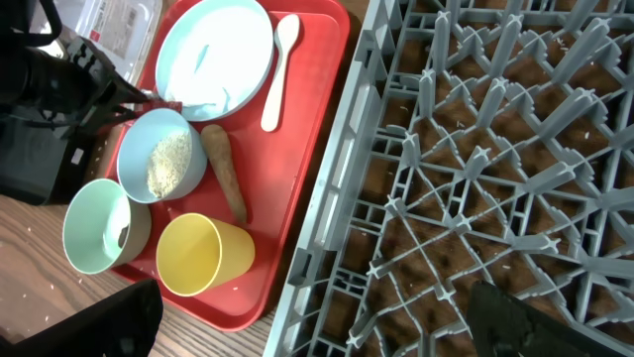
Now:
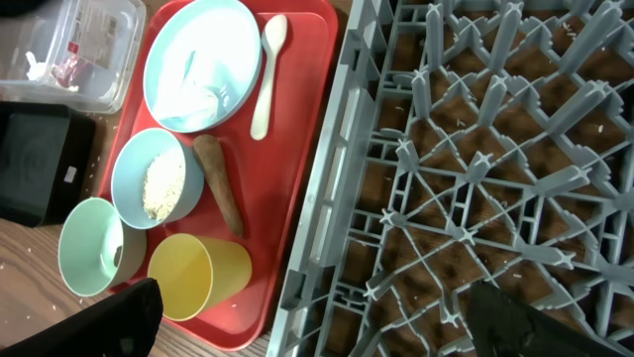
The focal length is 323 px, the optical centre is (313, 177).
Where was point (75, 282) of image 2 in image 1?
[78, 259]
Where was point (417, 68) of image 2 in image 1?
[424, 69]
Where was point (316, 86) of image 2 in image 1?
[325, 83]
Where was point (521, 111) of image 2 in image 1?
[516, 116]
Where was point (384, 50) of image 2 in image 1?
[393, 52]
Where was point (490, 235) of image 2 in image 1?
[483, 229]
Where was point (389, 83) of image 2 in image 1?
[396, 84]
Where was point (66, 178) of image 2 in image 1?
[73, 160]
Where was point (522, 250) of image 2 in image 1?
[512, 242]
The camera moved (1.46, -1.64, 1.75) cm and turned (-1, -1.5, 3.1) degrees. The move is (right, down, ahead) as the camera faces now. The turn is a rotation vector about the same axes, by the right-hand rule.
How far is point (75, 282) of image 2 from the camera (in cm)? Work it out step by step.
Match in image 1: (78, 259)
Lens distortion: small
Without the rotation = (78, 259) rotated by (1, 1.5, -3.1) degrees = (96, 264)
Shift in x = 96 − 75 = 21 px
Pixels from centre = 96 − 313 = -217 px
Depth = (focal length × move right − pixels from centre × move ahead) / shift = (323 × 1.46 − (-217) × 1.75) / 21 = (471.58 − (-379.75)) / 21 = 851.33 / 21 = 40.5 cm
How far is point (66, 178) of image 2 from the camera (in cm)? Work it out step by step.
Match in image 1: (73, 160)
Lens distortion: small
Without the rotation = (73, 160) rotated by (1, 1.5, -3.1) degrees = (85, 167)
Shift in x = 85 − 66 = 19 px
Pixels from centre = 85 − 313 = -228 px
Depth = (focal length × move right − pixels from centre × move ahead) / shift = (323 × 1.46 − (-228) × 1.75) / 19 = (471.58 − (-399)) / 19 = 870.58 / 19 = 45.8 cm
